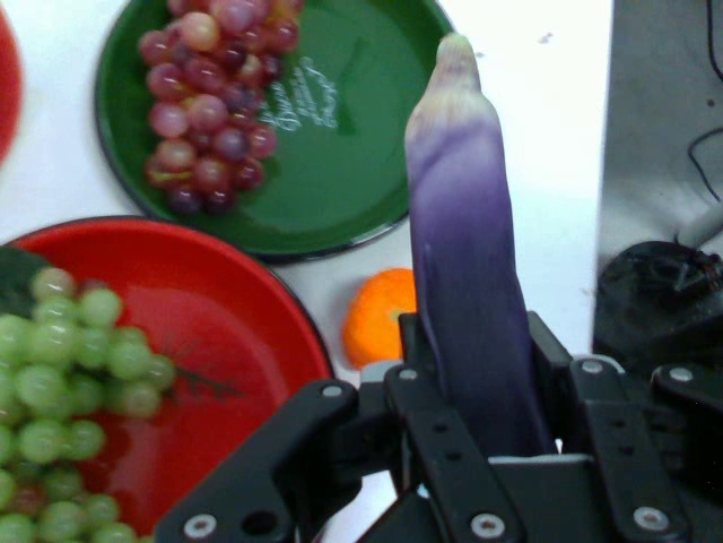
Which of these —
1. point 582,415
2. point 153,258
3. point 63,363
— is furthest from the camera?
point 153,258

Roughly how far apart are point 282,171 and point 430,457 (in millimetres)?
334

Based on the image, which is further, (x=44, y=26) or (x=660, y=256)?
(x=660, y=256)

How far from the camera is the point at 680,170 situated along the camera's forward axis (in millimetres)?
1047

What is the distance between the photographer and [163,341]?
1.288 feet

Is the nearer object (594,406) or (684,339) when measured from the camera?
(594,406)

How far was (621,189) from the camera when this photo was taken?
3.385 feet

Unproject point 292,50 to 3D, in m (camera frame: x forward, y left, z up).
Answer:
(0.450, 0.046, 0.145)

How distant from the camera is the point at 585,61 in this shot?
46.5cm

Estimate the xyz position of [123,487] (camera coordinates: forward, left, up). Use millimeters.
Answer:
(369, 128, -116)

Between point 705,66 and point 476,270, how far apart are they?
1.125m

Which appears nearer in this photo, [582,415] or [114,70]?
[582,415]

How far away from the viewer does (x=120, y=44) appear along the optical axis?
0.426 metres

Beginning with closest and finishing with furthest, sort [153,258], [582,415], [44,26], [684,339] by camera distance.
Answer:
[582,415], [153,258], [44,26], [684,339]

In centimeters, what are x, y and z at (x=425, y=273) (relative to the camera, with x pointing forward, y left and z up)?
(17.4, -1.6, -0.1)

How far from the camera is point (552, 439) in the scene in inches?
6.30

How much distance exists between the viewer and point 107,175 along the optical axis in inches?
16.76

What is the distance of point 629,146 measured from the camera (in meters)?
1.055

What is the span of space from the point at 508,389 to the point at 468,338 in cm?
1.5

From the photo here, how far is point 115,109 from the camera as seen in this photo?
42.0 centimetres

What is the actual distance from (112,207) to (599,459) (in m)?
0.371

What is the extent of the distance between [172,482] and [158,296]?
10.4 cm

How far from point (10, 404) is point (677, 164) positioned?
3.267 feet
